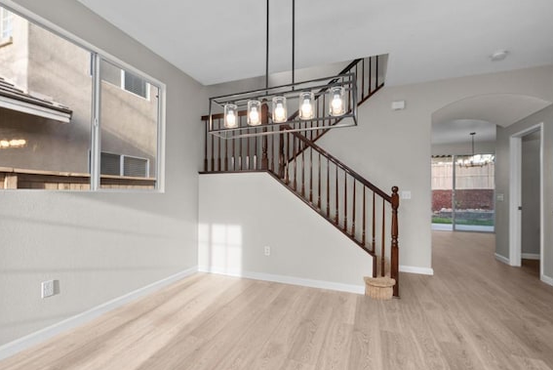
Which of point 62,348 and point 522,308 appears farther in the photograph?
point 522,308

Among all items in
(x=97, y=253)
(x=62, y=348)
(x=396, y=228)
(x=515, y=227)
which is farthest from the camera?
(x=515, y=227)

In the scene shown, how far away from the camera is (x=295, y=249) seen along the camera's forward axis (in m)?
3.41

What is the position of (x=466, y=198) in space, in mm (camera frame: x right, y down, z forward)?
(6229, 455, 8403)

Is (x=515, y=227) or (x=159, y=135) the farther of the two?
(x=515, y=227)

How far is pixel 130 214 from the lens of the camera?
284 centimetres

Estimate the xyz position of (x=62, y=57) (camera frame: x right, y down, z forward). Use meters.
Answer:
(-1.90, -1.13, 2.34)

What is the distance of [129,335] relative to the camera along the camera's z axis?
2152 millimetres

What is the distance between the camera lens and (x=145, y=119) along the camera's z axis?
3219 millimetres

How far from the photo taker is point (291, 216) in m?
3.45

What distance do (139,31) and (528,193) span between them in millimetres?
6505

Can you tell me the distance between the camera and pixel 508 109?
12.8 feet

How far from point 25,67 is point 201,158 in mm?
2201

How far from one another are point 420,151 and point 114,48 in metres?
4.10

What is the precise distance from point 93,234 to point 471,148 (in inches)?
392

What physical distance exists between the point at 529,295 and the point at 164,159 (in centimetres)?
469

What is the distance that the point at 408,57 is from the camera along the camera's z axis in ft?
10.5

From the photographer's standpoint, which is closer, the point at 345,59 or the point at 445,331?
the point at 445,331

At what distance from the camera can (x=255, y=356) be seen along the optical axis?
1.86 metres

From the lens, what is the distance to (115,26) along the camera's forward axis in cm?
271

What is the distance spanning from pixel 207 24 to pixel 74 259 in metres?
2.55

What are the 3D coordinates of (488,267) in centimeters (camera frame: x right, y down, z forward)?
(343, 133, 413)

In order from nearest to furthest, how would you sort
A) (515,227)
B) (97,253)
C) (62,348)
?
(62,348) → (97,253) → (515,227)
